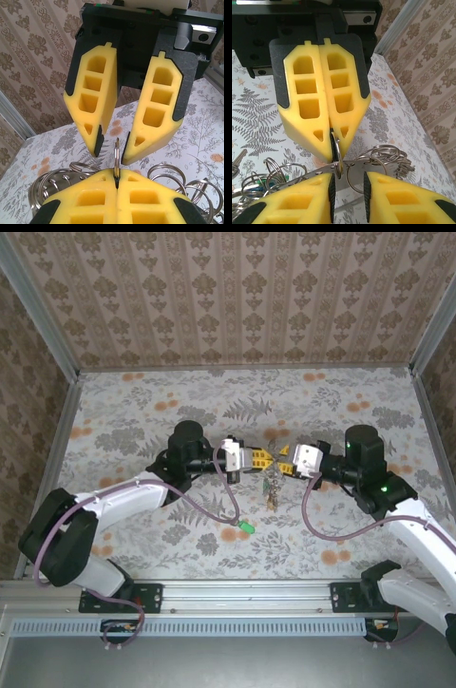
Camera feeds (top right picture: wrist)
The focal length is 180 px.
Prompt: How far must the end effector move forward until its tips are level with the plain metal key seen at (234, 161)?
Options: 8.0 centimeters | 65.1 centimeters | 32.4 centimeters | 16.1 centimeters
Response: 16.1 centimeters

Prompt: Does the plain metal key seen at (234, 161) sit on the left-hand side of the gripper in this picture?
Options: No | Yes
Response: Yes

